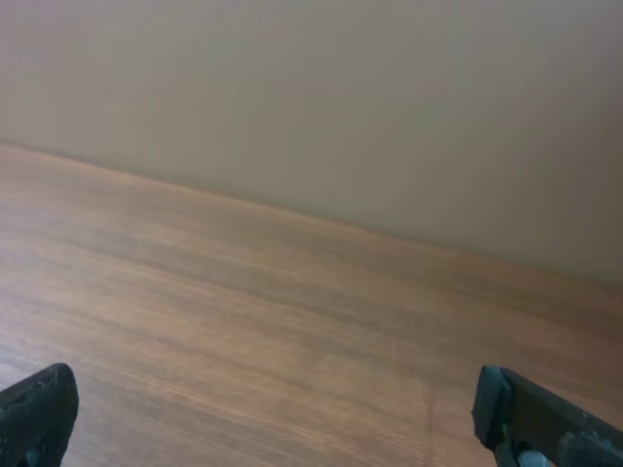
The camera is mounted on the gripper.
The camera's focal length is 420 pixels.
Prompt: So how far away from us is the point at (300,423) in this picture? No need to be exact.
Response: 311 mm

Prompt: How far away from the viewer does the plain beige wall near (392,105) sit? No need to be exact.
Response: 575 mm

Prompt: How far back from the lens is the point at (59,228)? No need to be exact.
Response: 486 mm

